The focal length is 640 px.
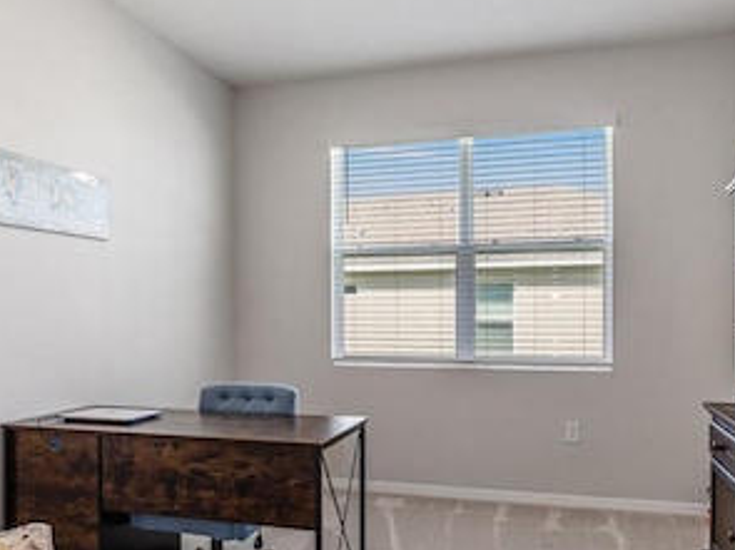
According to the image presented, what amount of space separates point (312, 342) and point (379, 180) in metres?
1.19

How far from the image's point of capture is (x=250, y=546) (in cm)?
329

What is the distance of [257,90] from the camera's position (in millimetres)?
4590

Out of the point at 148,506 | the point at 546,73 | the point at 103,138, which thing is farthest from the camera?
the point at 546,73

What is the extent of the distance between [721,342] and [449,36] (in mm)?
2359

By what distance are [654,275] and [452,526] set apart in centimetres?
190

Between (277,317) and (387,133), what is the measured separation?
1460 millimetres

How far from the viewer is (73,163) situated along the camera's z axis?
314 centimetres

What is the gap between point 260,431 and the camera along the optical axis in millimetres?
2522

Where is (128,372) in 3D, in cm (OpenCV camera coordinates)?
(-128, 54, 347)

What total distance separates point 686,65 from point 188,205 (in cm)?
310

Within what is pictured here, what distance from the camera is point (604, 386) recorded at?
378 centimetres

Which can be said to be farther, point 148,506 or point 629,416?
point 629,416

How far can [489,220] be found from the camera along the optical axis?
4.11 m

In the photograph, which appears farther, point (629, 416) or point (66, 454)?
point (629, 416)

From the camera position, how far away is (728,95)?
367 cm

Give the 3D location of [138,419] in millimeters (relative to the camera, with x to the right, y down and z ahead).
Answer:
(-978, 631, 2758)

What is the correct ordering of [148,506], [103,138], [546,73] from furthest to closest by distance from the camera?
[546,73] > [103,138] > [148,506]

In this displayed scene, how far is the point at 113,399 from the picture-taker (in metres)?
3.35

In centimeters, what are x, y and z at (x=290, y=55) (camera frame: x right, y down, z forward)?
(-46, -134, 406)

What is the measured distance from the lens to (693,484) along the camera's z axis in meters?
3.59

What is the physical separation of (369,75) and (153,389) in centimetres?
241
